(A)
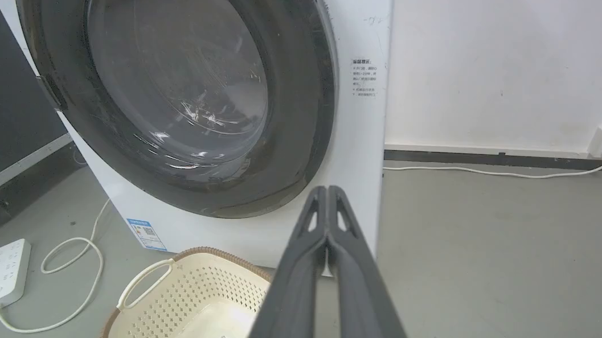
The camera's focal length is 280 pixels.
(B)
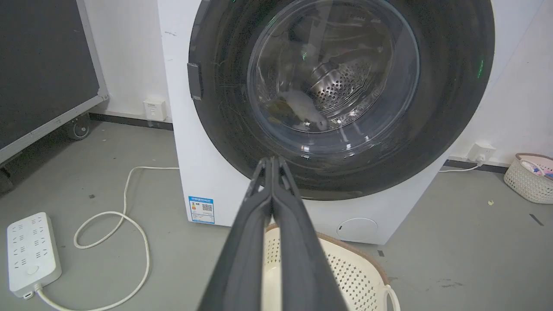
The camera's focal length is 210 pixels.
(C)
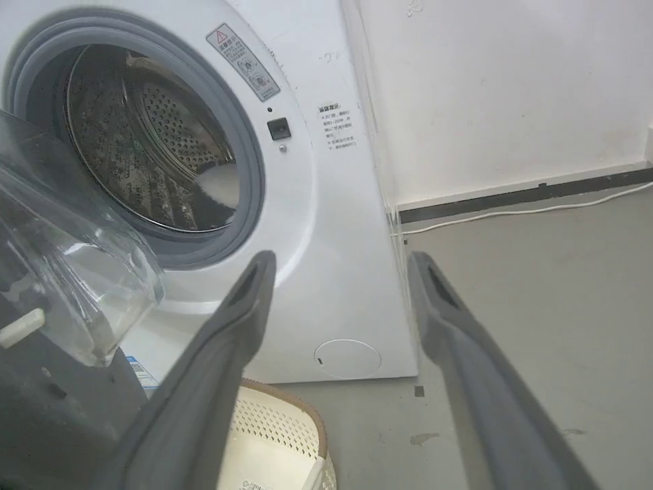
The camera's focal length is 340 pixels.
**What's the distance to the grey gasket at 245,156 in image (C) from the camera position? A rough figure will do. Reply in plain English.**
It's 39 cm away.

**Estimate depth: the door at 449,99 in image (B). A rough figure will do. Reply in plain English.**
It's 34 cm away.

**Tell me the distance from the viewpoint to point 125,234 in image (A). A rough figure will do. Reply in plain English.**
Roughly 87 cm.

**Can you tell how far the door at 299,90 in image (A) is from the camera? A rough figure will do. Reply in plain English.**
Roughly 34 cm.

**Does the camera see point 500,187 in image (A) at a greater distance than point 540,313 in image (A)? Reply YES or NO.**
YES

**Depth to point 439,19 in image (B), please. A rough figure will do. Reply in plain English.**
29 cm or so.

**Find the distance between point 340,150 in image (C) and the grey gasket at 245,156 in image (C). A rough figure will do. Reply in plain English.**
About 11 cm, straight-line.

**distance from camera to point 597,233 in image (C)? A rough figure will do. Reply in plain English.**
Looks like 75 cm.

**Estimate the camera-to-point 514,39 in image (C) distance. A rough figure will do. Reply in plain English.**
Its depth is about 71 cm.

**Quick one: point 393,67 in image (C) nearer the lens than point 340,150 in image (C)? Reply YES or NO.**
NO

